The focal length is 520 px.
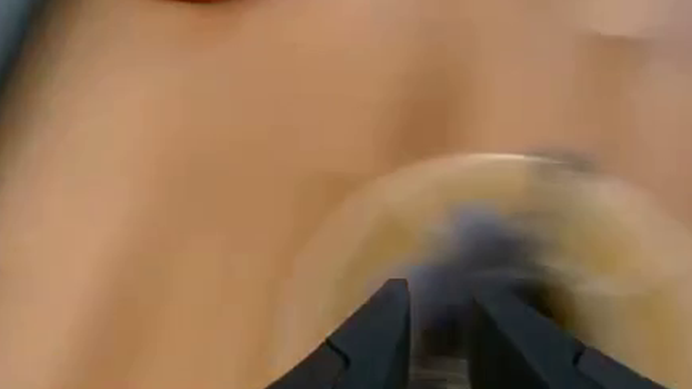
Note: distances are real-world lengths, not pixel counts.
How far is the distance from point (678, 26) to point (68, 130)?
1.259 ft

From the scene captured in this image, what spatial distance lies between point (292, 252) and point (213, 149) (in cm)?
8.2

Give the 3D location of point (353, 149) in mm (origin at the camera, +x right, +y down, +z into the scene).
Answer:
(5, -26, 306)

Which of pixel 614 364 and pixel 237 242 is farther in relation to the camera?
pixel 237 242

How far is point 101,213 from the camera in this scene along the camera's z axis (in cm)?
31.4

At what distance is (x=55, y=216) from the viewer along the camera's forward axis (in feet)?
1.041

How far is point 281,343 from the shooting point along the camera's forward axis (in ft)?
0.896

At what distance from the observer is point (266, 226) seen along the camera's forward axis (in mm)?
297

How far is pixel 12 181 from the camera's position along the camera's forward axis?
0.330 metres

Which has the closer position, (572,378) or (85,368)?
(572,378)

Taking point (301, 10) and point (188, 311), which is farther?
point (301, 10)

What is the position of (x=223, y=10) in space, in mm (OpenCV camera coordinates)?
(-81, -122, 353)

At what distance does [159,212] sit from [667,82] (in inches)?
12.11

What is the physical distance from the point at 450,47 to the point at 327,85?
80mm

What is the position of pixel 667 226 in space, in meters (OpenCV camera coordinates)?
(0.172, 0.017, 0.266)

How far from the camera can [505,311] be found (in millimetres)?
84

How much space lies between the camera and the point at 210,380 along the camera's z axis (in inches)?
10.72

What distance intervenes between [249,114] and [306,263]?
102 mm

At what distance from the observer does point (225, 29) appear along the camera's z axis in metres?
0.348

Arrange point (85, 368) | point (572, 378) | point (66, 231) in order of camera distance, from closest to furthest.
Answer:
point (572, 378)
point (85, 368)
point (66, 231)

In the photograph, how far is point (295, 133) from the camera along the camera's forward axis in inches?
12.40

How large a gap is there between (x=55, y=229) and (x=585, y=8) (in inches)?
13.77

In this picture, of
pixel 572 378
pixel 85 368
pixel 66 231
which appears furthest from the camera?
pixel 66 231
